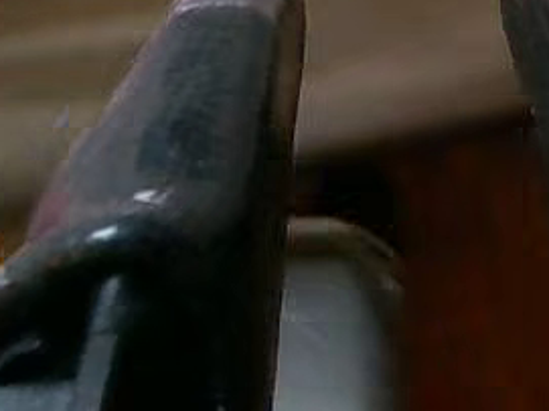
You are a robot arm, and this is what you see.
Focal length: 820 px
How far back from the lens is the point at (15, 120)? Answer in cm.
I'd estimate 24.2 cm.

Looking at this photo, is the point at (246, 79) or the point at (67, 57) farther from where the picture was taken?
That would be the point at (67, 57).

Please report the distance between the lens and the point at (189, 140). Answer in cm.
It's about 6.3 cm away.

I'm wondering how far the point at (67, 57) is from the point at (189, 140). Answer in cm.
They're about 17.3 cm apart.

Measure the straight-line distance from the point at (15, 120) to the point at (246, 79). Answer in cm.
My estimate is 19.0 cm.

